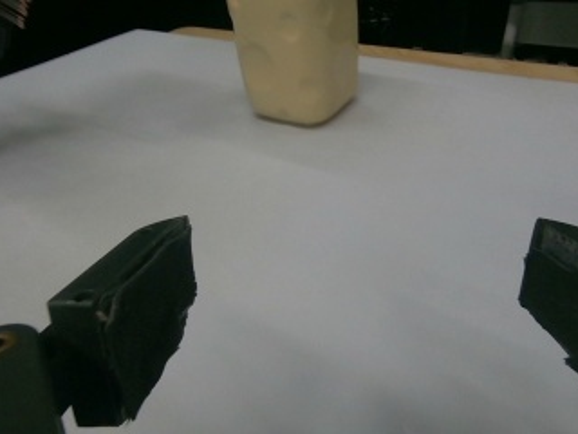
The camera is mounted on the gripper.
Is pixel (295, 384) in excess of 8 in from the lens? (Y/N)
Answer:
N.
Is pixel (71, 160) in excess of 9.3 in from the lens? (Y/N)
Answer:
Y.
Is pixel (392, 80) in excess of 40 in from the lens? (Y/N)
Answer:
N.
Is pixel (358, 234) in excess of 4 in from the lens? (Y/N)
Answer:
Y.
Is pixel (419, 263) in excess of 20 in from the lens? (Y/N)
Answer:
N.
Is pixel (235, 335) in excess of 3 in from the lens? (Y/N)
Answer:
Y.
